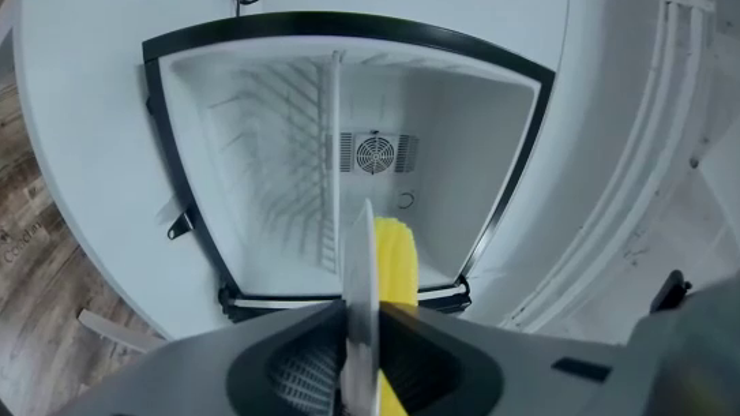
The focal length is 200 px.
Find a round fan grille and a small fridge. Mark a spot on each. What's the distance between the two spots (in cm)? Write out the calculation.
Round fan grille: pixel (375, 154), depth ~ 42.0 cm
Small fridge: pixel (288, 120), depth ~ 37.1 cm
Difference in the image plane ~ 18.2 cm
Depth difference = 42.0 - 37.1 = 4.9 cm
Total distance = sqrt(difference in the image plane**2 + depth difference**2) = sqrt(18.2**2 + 4.9**2) = 18.8 cm
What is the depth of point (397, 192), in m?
0.497
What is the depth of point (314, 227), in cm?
48.0
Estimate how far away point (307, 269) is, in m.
0.381
